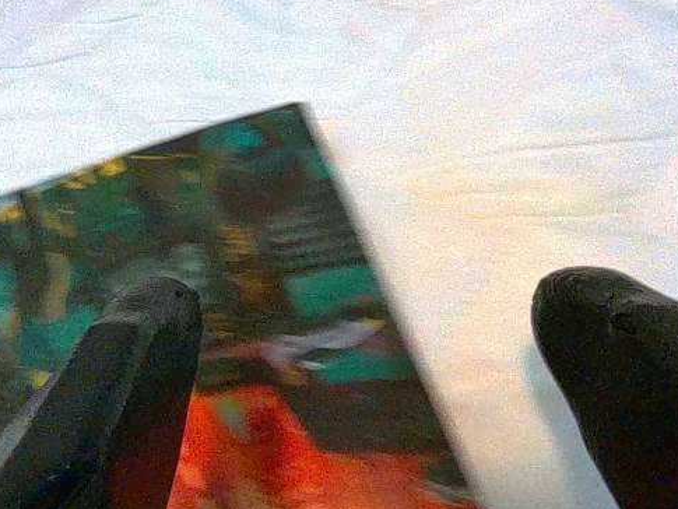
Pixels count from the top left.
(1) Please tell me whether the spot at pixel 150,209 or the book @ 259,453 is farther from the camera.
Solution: spot at pixel 150,209
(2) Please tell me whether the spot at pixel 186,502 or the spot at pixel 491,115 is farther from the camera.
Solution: spot at pixel 491,115
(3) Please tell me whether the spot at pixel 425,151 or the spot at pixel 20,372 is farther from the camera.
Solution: spot at pixel 425,151
